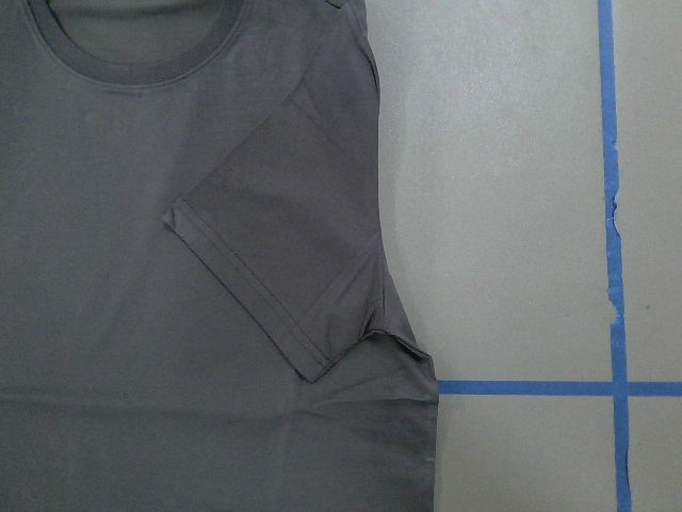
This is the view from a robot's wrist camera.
- dist the spot at pixel (x=278, y=114) to the spot at pixel (x=187, y=459), in metres? Reply in plain English.
- The straight-line distance between the spot at pixel (x=278, y=114) and the spot at pixel (x=187, y=459) is 0.272 metres.
- Give the depth of the spot at pixel (x=187, y=459) relative to the camera. [metres] Reply in plain English.
- The spot at pixel (x=187, y=459) is at a depth of 0.372 metres.
- How far off is the spot at pixel (x=526, y=440) from whoever took this picture, in metres? Reply in plain English.
- The estimated depth of the spot at pixel (x=526, y=440) from the camera is 0.350 metres.
- If you measured straight from the spot at pixel (x=526, y=440) to the spot at pixel (x=449, y=309) with a ruler, what would you get, in metres? Reply in plain English.
- The distance from the spot at pixel (x=526, y=440) to the spot at pixel (x=449, y=309) is 0.106 metres.
- Distance of the spot at pixel (x=153, y=266) from the lens, in metres? Reply in plain English.
- Looking through the camera, the spot at pixel (x=153, y=266) is about 0.386 metres away.
- Quick one: depth of the spot at pixel (x=310, y=385), in metres? Reply in plain English.
- Along the camera's viewing axis, the spot at pixel (x=310, y=385) is 0.366 metres out.
